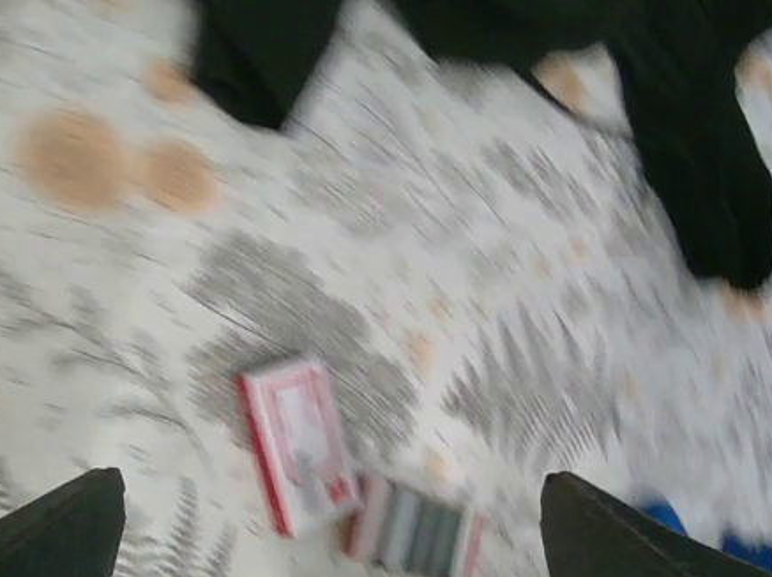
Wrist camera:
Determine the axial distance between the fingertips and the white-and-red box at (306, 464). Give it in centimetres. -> Around 9.8 centimetres to go.
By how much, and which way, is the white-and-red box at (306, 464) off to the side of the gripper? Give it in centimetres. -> Roughly 1.4 centimetres to the left.
